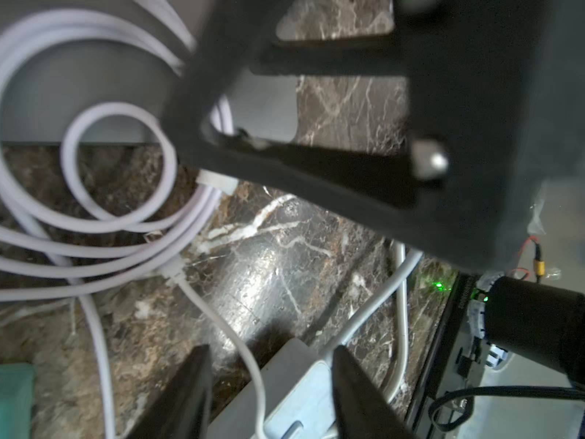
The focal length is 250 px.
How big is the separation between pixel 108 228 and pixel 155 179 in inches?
1.57

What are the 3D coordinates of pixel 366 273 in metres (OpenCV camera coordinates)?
(0.056, 0.038, 0.195)

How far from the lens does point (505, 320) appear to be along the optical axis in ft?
0.78

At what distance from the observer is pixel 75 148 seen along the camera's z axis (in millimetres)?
85

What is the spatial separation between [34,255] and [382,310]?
22.1cm

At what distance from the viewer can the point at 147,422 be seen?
0.189 ft

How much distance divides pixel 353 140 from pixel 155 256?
143mm

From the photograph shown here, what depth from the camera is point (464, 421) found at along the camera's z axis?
0.806ft

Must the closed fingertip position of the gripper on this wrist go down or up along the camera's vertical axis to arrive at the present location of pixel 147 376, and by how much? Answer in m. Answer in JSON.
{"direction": "down", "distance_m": 0.024}

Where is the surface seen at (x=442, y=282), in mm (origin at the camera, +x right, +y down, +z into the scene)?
(140, 56, 248)

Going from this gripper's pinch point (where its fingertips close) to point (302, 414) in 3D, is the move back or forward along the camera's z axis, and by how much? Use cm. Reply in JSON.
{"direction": "forward", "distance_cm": 3.8}

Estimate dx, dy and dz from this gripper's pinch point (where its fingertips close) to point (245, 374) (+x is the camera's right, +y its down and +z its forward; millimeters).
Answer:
(-20, 37, 51)

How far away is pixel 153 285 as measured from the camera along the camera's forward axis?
0.12 metres

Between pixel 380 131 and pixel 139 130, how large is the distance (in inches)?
6.30

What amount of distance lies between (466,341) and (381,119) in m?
0.22

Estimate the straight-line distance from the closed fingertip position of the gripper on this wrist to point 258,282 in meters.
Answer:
0.06

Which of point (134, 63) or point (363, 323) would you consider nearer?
point (134, 63)

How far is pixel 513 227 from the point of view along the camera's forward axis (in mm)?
43

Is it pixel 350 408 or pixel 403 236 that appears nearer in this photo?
pixel 403 236

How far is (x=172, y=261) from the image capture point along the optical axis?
0.12 metres

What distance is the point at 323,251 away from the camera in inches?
6.71

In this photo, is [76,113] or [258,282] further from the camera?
[258,282]

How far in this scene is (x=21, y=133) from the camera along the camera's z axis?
78 mm

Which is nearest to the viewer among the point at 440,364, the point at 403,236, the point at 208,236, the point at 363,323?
the point at 403,236

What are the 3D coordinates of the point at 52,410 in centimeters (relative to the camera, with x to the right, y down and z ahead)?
(-10.6, 7.9, 9.8)

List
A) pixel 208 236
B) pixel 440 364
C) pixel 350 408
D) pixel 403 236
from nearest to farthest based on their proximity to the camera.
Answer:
pixel 403 236 → pixel 350 408 → pixel 208 236 → pixel 440 364

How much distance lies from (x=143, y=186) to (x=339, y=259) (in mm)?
131
